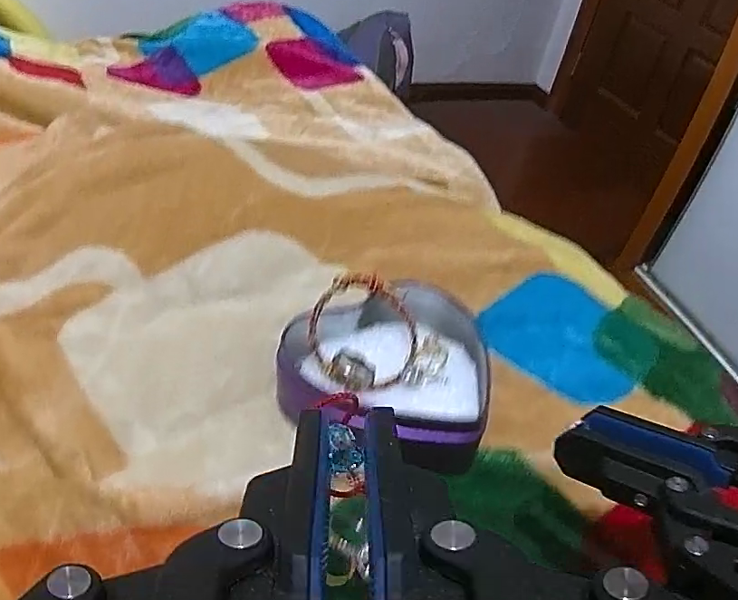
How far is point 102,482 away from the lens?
0.686 feet

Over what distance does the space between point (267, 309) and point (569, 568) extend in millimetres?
206

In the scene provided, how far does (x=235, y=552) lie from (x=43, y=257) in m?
0.272

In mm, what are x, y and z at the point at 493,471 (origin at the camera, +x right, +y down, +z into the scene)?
(57, 78, 242)

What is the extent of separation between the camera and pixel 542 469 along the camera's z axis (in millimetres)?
243

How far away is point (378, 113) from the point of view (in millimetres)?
689

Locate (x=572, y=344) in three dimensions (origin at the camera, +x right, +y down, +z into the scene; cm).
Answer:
(12.3, 2.7, 32.0)

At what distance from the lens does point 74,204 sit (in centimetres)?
30.3

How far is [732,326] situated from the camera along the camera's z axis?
1111 mm

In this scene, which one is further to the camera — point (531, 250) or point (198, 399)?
point (531, 250)

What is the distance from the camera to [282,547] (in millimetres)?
81

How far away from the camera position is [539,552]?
218 mm

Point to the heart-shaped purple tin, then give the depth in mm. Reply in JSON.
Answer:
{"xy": [434, 427], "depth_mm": 228}

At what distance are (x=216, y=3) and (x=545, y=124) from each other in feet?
4.517

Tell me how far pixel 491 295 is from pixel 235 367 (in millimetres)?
164

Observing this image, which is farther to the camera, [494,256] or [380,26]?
[380,26]

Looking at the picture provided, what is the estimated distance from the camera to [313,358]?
255 millimetres

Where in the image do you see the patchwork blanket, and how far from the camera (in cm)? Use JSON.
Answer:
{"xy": [4, 265], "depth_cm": 27.3}

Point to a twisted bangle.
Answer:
(363,326)

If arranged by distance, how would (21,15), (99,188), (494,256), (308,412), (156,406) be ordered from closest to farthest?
1. (308,412)
2. (156,406)
3. (99,188)
4. (494,256)
5. (21,15)
